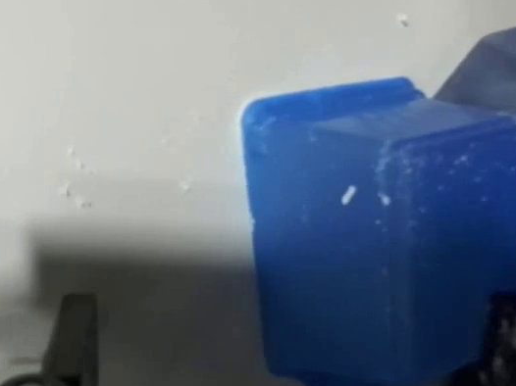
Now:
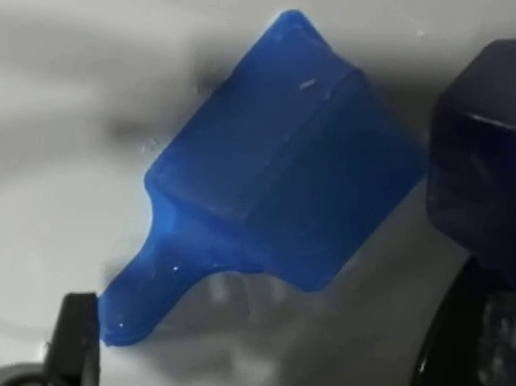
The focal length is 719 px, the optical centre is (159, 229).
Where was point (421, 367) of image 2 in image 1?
out of view
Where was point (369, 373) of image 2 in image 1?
out of view
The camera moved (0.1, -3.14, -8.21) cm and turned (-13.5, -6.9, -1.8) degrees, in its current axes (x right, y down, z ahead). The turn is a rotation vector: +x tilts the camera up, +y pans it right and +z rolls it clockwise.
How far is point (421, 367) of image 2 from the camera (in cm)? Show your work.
In image 1: out of view, so can't triangulate
Depth ≈ 32.1 cm
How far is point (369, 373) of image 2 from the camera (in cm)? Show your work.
In image 1: out of view, so can't triangulate
Depth ≈ 31.5 cm
